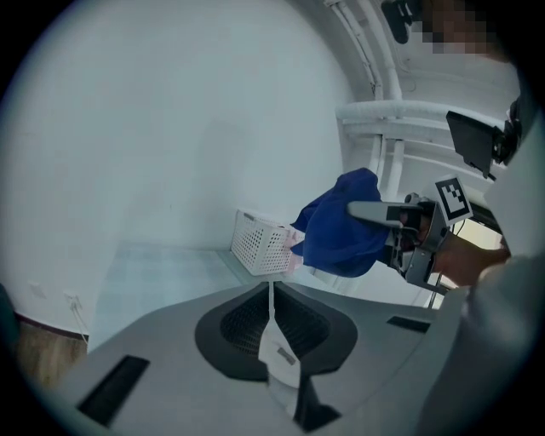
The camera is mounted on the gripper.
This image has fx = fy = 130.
The range from the camera to the cloth seen at (338, 226) is 16.7cm.
Comparing point (280, 309) with point (254, 159), the nearer to the camera is point (280, 309).
Point (207, 261) sits 46.4cm from the camera.
The estimated distance from point (227, 107) to the cloth seen at (338, 226) is 60.1cm.
